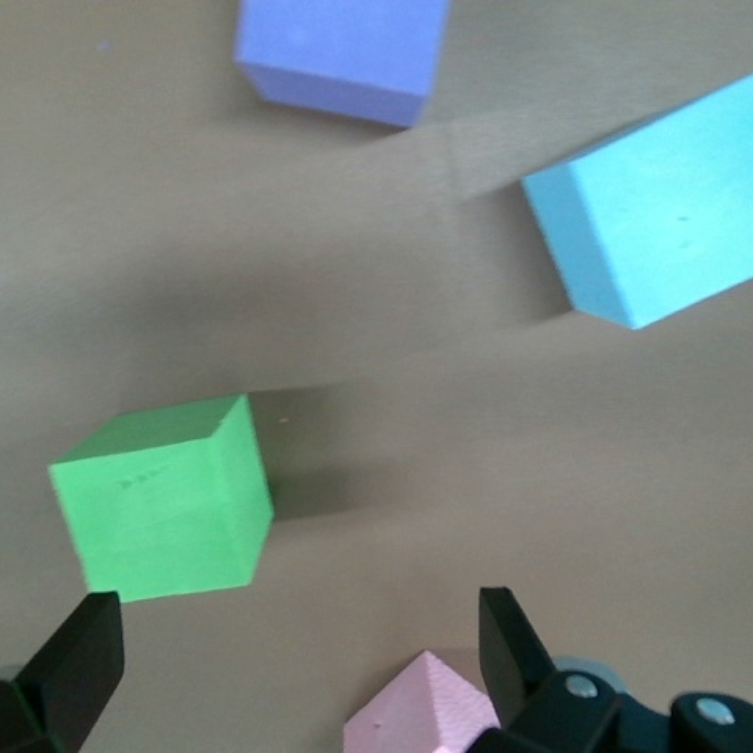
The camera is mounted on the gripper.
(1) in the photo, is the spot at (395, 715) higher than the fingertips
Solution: No.
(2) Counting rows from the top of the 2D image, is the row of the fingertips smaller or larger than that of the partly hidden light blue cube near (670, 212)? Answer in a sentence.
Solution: The row number is larger for the fingertips.
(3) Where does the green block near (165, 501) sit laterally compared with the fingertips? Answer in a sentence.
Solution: Compared with the fingertips, the green block near (165, 501) sits off to the side by 2.1 in left.
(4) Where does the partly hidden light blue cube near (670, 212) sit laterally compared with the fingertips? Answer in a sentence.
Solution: Compared with the fingertips, the partly hidden light blue cube near (670, 212) sits off to the side by 4.6 in right.
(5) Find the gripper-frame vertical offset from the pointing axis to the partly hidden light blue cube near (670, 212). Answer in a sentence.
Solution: In the tool frame, the vertical correction needed to align with the partly hidden light blue cube near (670, 212) is 4.3 in up.
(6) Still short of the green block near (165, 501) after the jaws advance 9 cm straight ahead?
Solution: no
